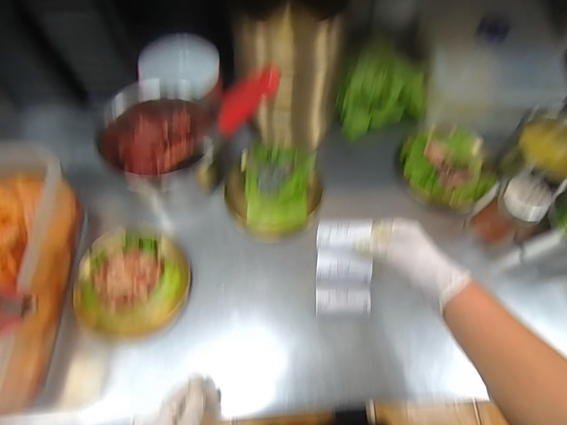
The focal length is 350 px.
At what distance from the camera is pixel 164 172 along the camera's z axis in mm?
542

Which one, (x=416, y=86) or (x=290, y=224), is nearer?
(x=290, y=224)

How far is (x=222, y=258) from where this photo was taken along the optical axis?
0.546m

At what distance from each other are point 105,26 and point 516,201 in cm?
64.3

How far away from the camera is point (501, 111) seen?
2.127 feet

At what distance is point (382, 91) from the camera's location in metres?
0.640

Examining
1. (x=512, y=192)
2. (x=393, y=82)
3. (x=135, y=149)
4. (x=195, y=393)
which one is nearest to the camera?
(x=195, y=393)

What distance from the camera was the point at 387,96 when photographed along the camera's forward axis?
2.088 feet

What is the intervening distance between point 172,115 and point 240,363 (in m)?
0.413

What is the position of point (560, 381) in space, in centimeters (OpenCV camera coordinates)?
(23.2, 14.1, 29.0)

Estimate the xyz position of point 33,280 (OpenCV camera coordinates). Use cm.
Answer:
(-30.2, 8.2, 42.0)

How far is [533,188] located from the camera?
476 mm

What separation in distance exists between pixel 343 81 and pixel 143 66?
0.353m

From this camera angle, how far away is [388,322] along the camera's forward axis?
0.499 m

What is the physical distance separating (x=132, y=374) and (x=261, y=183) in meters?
0.338

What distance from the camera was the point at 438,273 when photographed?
389 millimetres

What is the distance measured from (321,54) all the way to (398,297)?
376 mm

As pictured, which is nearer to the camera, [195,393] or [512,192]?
[195,393]

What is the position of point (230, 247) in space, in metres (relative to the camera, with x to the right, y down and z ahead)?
(-0.085, 0.056, 0.553)

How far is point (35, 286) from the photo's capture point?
0.425m

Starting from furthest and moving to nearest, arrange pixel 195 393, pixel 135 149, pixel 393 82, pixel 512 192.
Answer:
pixel 393 82, pixel 135 149, pixel 512 192, pixel 195 393

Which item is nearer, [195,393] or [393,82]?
[195,393]

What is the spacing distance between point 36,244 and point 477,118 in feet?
2.425
